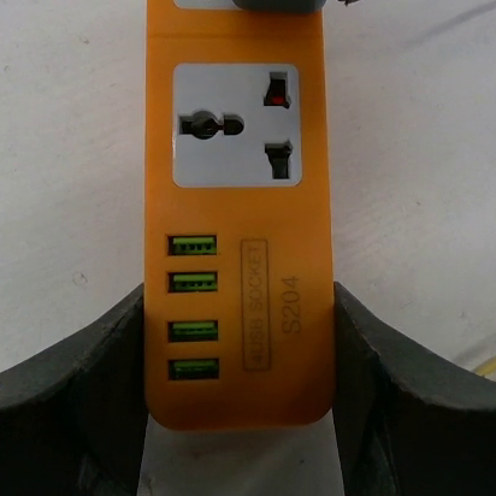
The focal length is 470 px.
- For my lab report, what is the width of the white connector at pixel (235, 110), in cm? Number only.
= 3.3
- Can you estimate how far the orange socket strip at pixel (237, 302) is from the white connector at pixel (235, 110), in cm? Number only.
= 5.0
